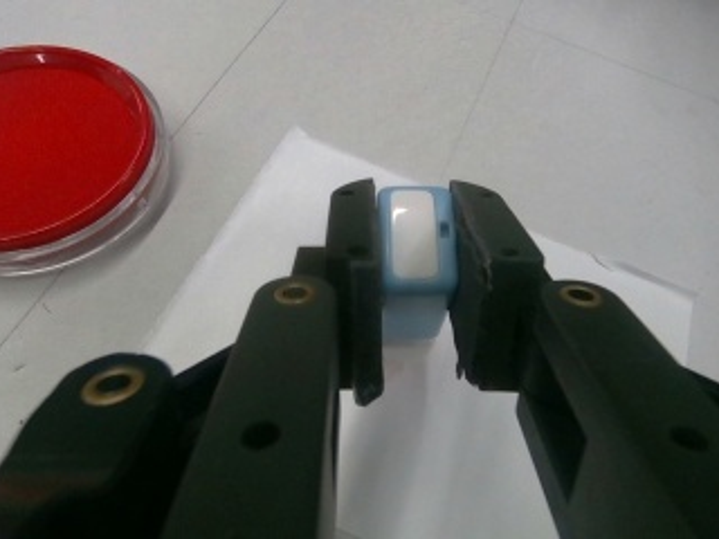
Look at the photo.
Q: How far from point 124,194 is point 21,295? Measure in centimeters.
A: Approx. 4.1 centimeters
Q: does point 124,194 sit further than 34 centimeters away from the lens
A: Nope
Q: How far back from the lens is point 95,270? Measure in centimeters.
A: Approx. 14.9 centimeters
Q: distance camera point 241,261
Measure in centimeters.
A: Approx. 15.3 centimeters
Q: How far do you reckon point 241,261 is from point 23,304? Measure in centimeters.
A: Approx. 6.2 centimeters
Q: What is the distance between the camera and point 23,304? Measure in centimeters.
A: Approx. 14.3 centimeters
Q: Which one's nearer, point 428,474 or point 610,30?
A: Point 428,474
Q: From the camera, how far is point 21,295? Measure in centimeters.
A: Approx. 14.4 centimeters
